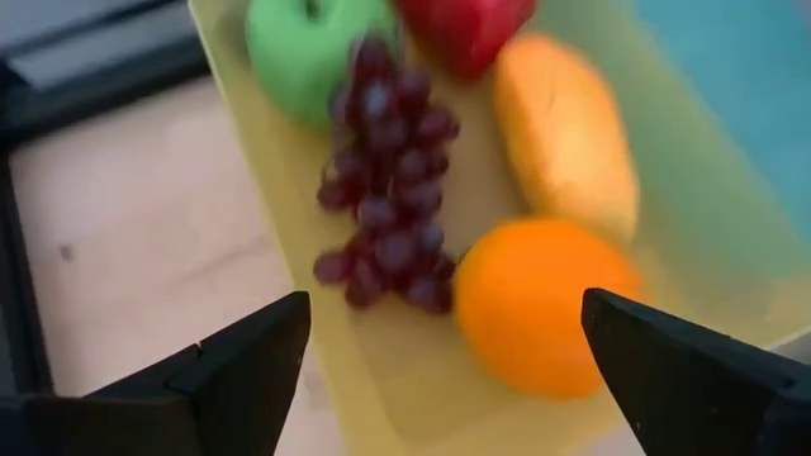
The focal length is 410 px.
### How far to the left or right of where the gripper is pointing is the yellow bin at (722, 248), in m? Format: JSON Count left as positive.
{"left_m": -0.160}

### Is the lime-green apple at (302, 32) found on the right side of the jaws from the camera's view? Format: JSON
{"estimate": false}

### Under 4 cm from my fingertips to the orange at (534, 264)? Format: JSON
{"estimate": false}

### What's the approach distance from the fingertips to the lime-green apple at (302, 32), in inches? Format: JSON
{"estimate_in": 3.9}

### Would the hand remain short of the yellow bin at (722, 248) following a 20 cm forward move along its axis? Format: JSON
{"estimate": false}

